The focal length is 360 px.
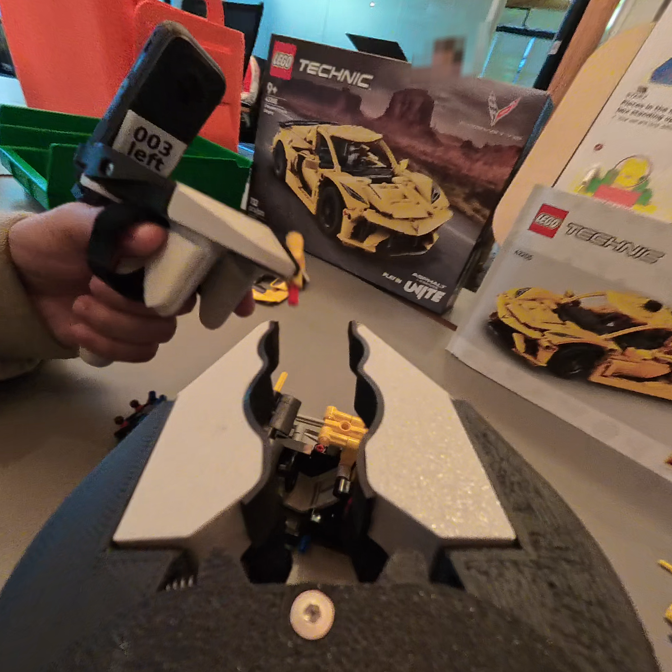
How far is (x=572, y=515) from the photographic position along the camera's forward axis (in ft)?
0.217

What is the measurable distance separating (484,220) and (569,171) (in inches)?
3.57

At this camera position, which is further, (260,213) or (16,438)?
(260,213)

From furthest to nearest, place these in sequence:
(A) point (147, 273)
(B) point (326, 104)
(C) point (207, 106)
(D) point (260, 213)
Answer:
(D) point (260, 213) > (B) point (326, 104) > (C) point (207, 106) > (A) point (147, 273)

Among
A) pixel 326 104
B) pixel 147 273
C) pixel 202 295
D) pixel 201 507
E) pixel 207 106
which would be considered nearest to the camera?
pixel 201 507

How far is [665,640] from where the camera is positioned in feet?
0.698

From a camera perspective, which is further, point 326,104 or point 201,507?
point 326,104

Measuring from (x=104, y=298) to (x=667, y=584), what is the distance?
40.4cm

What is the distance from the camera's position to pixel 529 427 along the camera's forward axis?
1.185 feet

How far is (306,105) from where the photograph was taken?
541 millimetres

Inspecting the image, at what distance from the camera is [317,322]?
43.1cm

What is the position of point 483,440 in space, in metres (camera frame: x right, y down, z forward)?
(0.033, 0.024, 0.082)

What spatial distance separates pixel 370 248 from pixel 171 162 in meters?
0.339

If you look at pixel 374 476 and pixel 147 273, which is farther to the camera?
pixel 147 273

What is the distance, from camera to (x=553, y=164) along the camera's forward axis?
1.357 ft

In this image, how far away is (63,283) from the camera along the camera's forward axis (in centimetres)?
20.7

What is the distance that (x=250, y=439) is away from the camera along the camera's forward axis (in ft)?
0.262

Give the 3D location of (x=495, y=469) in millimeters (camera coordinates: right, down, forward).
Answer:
(33, 28, 75)

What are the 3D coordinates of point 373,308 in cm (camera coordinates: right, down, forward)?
(4.9, -3.5, 50.1)

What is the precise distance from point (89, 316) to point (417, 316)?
403 millimetres

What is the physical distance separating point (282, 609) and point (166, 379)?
0.275 metres

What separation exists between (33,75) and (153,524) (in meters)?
1.028

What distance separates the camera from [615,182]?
38.6cm
